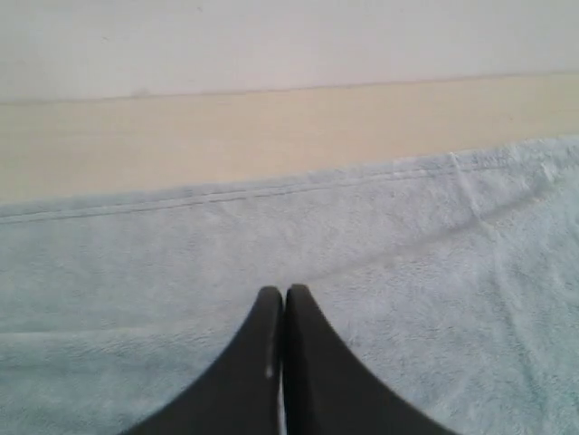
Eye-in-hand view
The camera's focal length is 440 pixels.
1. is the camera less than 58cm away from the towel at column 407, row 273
Yes
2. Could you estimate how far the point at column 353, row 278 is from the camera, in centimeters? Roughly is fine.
31cm
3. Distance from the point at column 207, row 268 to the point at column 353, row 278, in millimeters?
104mm
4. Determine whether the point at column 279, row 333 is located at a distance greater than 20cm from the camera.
No
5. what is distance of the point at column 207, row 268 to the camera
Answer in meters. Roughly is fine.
0.32m
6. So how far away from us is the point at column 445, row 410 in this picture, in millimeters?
247mm
